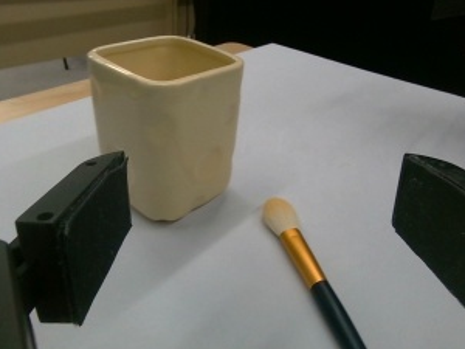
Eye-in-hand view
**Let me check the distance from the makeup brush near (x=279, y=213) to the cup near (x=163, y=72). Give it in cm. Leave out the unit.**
14.4

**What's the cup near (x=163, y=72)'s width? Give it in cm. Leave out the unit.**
10.0

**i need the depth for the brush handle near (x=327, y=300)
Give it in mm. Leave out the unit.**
196

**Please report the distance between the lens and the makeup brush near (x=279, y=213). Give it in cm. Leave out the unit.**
25.1

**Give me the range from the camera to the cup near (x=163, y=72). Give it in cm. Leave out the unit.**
27.0

